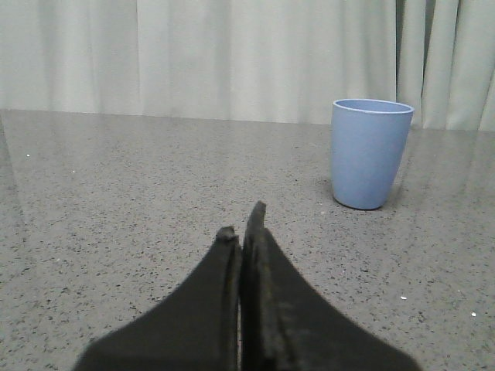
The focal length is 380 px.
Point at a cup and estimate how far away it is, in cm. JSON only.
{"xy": [370, 127], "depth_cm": 35.7}
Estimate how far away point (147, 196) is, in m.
0.406
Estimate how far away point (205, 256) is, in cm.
10.1
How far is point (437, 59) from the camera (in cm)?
74.9
